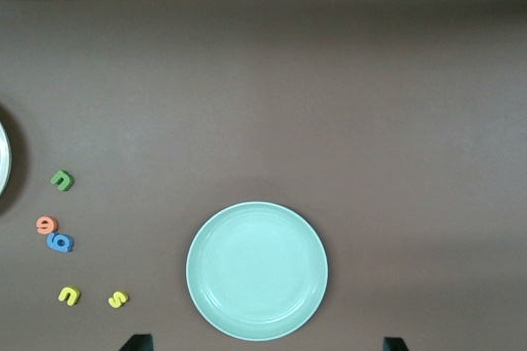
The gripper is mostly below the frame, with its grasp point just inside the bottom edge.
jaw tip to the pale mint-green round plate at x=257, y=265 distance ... 41 centimeters
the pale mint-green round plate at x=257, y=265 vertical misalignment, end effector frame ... 8 centimeters down
